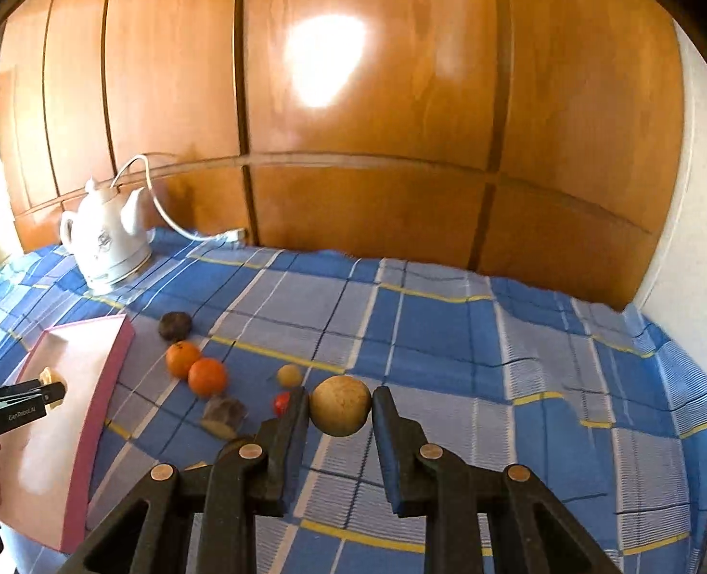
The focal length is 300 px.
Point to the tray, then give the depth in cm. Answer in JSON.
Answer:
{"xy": [120, 360], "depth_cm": 26.1}

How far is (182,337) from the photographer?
307 millimetres

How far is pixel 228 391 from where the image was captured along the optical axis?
0.859ft

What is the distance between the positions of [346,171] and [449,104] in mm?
187

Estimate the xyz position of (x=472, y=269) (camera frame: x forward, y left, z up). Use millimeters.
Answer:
(475, -202, 33)

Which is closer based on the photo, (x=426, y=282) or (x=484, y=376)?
(x=484, y=376)

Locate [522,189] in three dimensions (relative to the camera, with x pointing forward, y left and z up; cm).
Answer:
(38.3, -25.7, 15.4)

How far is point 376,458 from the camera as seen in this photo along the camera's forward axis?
21.5cm

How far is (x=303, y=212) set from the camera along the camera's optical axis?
485 mm

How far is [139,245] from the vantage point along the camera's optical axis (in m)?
0.43

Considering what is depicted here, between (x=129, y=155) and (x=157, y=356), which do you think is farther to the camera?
(x=129, y=155)

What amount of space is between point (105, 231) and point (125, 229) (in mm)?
39

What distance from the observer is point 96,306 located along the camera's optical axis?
0.35 metres

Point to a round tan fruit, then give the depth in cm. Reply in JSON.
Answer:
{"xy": [340, 405], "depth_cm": 11.0}

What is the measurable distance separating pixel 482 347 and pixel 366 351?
14.0 centimetres

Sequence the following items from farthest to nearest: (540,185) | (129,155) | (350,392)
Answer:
(129,155)
(540,185)
(350,392)

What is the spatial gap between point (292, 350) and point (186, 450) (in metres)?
0.16

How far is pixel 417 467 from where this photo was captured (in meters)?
0.07

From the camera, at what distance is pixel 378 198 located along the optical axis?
0.45 metres
